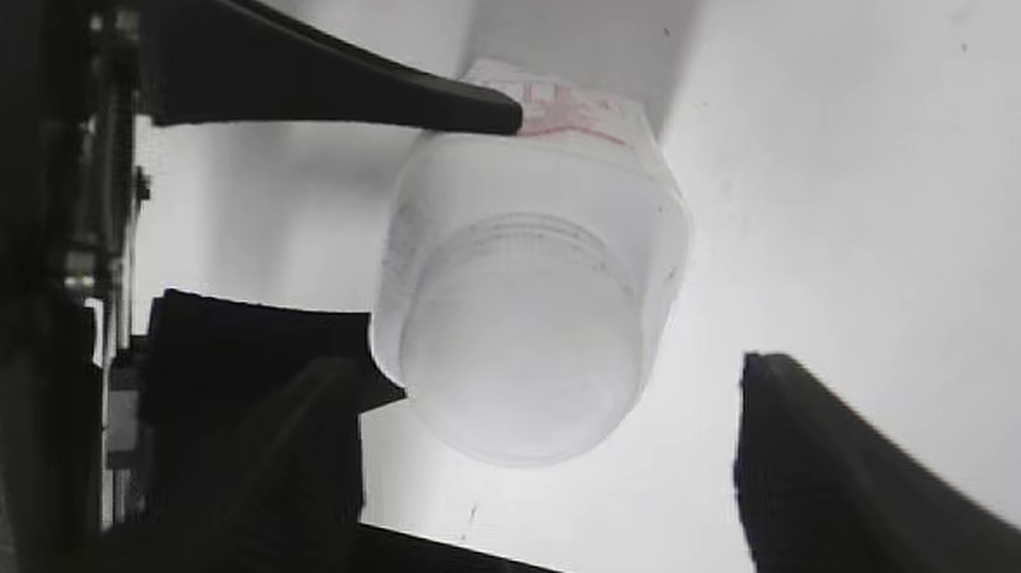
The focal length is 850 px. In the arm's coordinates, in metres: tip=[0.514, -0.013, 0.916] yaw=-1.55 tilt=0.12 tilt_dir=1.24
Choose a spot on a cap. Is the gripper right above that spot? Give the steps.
Cap: at (518, 360)
Where the gripper would land: (558, 377)
Offset right in the picture: about -0.006 m
Offset up in the picture: about 0.002 m
Picture right, in the arm's axes = (cos(yaw), sin(yaw)) = (cos(-1.55), sin(-1.55)) = (0.021, -1.000)
Picture up, in the arm's axes = (-sin(yaw), cos(yaw)) = (1.000, 0.021)
Move = offset right * picture right + offset up * picture up = -0.006 * (0.021, -1.000) + 0.002 * (1.000, 0.021) = (0.002, 0.006) m
New position = tip + move = (0.514, -0.013) + (0.002, 0.006) = (0.516, -0.007) m
Distance to move = sqrt(0.002^2 + 0.006^2) = 0.006 m
Lined up (within 0.02 m)? 0.006 < 0.02, so yes
